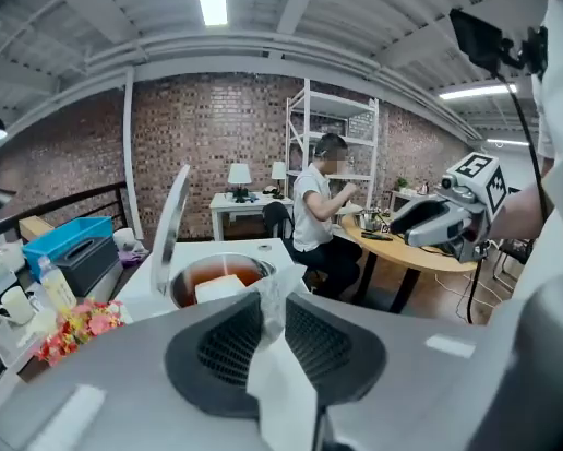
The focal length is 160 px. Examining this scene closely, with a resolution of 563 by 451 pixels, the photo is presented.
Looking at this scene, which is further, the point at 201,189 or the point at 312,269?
the point at 201,189

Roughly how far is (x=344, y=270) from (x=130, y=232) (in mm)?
1264

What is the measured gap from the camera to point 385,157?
260.7cm

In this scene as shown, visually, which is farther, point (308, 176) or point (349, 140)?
point (349, 140)

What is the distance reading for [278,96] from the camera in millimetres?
1899

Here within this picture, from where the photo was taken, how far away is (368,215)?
1.004 metres

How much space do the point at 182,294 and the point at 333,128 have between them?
2697 millimetres

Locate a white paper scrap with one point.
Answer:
(282, 392)

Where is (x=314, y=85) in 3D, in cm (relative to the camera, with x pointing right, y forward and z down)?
(52.7, 194.2, -206.2)

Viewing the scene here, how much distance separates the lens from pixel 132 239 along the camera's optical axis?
1.936 ft

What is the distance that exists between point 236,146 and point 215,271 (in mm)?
2152

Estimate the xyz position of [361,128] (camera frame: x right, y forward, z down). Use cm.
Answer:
(135.1, 231.7, -157.9)

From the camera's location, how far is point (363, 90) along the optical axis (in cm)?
209.2

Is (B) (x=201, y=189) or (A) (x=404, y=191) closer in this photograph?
(B) (x=201, y=189)

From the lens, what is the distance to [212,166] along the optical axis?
2018 mm

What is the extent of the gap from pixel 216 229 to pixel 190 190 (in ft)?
3.195

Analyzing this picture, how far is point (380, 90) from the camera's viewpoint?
214.4 cm

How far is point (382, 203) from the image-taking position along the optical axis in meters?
2.931
